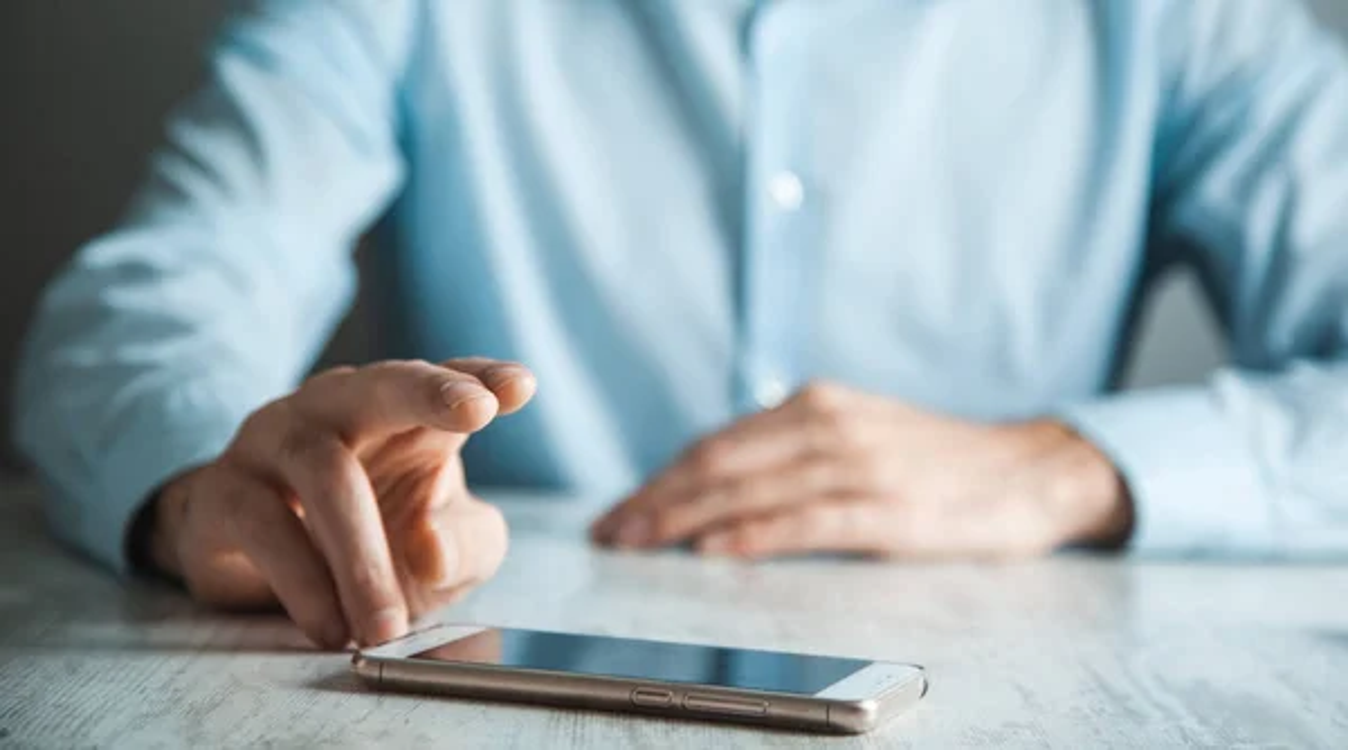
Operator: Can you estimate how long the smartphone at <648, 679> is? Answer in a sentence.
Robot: The longest visible dimension of the smartphone at <648, 679> is 14.6 centimetres.
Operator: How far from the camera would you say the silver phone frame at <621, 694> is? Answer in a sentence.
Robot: Seen from the camera, the silver phone frame at <621, 694> lies at a depth of 62.2 centimetres.
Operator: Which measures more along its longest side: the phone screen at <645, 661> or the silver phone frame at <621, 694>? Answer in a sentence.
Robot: Judging true size, the larger of the phone screen at <645, 661> and the silver phone frame at <621, 694> is the silver phone frame.
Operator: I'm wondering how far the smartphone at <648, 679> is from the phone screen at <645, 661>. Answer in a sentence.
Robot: Measured point to point, the phone screen at <645, 661> and the smartphone at <648, 679> are 2.6 centimetres apart.
